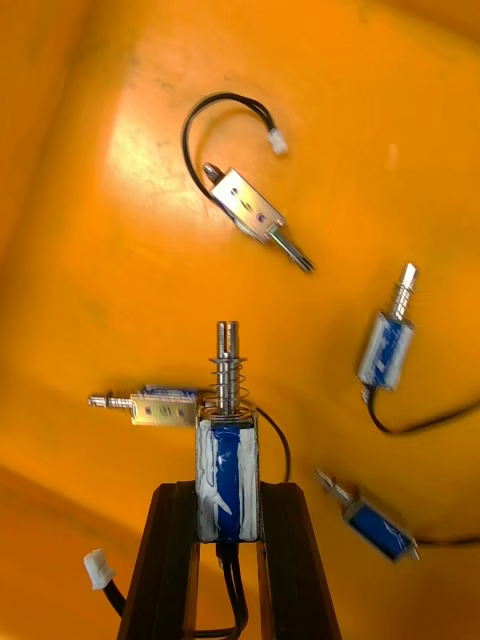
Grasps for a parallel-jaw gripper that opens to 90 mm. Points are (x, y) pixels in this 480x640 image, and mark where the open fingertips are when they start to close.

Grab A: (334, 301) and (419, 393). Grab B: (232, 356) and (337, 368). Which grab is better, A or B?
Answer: A

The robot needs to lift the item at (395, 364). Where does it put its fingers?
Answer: [[332, 345], [424, 355]]

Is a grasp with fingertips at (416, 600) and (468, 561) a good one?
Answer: No

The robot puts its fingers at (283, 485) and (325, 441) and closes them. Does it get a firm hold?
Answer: No

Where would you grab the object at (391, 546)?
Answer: [[336, 536], [393, 482]]

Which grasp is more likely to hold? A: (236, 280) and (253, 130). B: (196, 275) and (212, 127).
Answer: A

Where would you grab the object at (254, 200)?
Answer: [[236, 260], [298, 195]]

